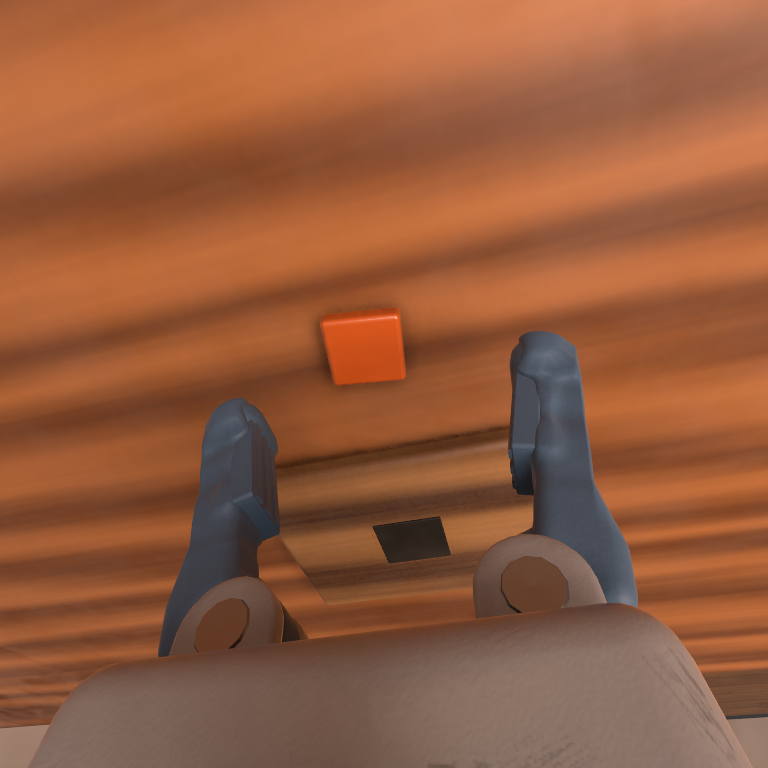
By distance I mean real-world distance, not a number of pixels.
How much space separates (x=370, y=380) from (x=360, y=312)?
2.7 centimetres

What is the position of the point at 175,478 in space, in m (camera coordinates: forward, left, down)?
(0.207, 0.106, 0.048)

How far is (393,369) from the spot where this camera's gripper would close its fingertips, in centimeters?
3.5

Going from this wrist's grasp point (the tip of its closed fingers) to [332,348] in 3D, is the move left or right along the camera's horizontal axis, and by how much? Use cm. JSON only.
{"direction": "left", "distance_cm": 1.9}

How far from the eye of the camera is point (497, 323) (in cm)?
15.3

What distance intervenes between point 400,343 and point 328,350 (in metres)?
0.03

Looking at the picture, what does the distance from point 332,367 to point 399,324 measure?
0.03 metres

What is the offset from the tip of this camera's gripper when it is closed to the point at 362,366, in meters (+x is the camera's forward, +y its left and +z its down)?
(0.033, 0.008, -0.010)

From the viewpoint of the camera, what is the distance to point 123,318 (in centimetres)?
15.4

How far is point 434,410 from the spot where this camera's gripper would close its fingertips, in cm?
6.0

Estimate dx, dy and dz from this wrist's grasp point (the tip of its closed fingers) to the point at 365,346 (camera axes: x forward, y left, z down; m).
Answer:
(0.027, 0.007, -0.017)

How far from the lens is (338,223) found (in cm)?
13.2

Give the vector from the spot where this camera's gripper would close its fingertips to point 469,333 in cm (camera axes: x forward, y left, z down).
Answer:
(3.3, -3.2, -2.2)

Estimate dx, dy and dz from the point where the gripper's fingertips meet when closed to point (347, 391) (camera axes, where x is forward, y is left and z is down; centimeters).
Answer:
(5.0, 1.6, 0.0)

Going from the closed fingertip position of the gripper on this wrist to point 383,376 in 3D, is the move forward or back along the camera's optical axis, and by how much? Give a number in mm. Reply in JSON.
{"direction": "forward", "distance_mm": 35}

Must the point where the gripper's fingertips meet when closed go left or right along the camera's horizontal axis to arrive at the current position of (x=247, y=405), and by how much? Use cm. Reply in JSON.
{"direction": "left", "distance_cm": 4.0}

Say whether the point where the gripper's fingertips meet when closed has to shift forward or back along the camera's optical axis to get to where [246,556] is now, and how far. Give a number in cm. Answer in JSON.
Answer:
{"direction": "back", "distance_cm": 3.6}

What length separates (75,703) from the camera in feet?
0.16

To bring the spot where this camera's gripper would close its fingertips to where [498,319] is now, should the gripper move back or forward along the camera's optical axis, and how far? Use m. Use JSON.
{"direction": "forward", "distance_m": 0.029}

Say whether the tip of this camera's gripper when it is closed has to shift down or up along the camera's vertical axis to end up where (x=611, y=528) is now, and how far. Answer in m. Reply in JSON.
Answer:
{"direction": "down", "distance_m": 0.020}
